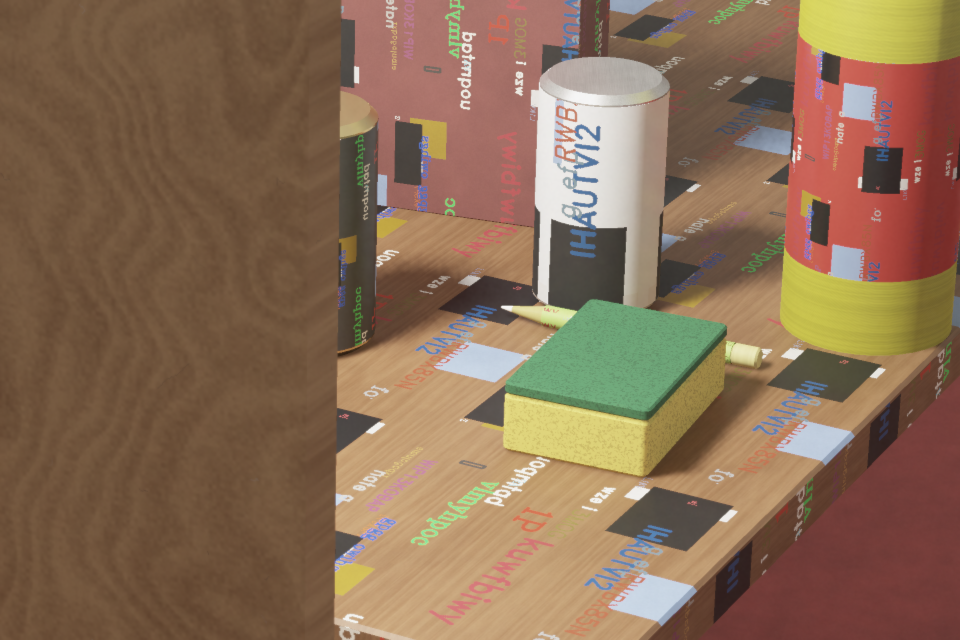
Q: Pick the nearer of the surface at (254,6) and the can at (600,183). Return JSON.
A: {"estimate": "surface at (254,6)"}
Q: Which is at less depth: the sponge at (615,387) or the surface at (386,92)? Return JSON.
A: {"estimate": "sponge at (615,387)"}
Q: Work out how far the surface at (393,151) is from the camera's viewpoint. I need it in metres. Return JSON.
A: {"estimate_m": 1.93}
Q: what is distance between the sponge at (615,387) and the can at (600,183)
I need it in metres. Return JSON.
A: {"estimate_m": 0.16}
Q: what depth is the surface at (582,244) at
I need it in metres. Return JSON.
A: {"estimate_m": 1.79}
